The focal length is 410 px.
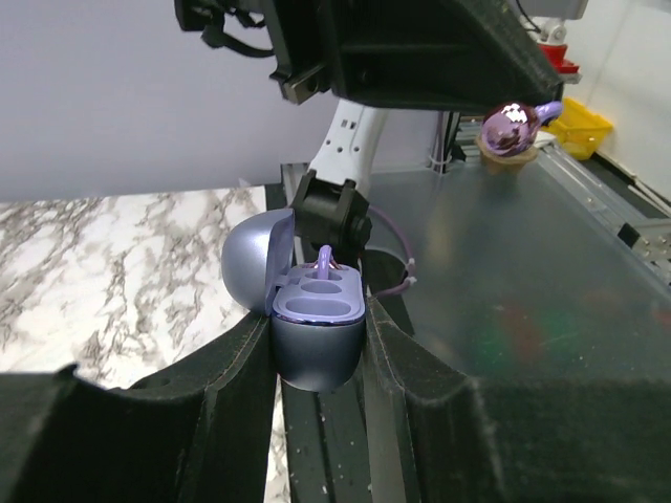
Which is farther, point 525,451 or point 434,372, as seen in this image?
point 434,372

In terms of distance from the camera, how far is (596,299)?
1.766ft

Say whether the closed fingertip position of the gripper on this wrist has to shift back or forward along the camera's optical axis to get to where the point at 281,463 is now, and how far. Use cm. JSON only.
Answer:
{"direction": "forward", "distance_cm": 22.1}

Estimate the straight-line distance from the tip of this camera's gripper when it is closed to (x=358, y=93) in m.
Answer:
0.091

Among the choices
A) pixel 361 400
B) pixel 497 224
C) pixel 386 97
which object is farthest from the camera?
pixel 497 224

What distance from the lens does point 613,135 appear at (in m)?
2.460

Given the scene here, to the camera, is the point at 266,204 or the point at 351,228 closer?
the point at 351,228

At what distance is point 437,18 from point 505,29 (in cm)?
2.3

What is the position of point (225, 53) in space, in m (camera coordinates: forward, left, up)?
(0.612, 0.169, 0.304)

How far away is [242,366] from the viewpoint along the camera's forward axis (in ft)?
0.291

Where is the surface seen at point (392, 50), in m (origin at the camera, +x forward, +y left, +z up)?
(0.151, -0.020, 0.076)

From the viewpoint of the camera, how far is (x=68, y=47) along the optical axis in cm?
56.9

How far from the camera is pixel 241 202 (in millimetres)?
682

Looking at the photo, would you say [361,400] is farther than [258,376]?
Yes

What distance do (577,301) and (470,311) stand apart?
150 millimetres

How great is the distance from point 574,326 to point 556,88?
44.9cm

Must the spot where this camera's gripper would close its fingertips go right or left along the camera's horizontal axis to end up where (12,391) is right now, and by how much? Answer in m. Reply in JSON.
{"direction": "left", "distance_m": 0.021}

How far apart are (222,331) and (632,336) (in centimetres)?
49.3

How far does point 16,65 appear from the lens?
1.874 ft

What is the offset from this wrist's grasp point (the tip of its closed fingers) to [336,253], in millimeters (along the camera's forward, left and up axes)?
(324, -4, 23)

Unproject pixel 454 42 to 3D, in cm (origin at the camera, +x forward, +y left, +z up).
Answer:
(14.1, -4.0, 7.4)

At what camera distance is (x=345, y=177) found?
441mm

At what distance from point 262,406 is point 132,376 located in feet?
1.260

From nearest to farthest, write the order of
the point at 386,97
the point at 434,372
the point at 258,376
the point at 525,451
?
the point at 525,451, the point at 434,372, the point at 258,376, the point at 386,97

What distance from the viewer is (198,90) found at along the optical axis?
640 mm

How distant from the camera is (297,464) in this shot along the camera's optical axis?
0.372 m

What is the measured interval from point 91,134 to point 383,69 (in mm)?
646
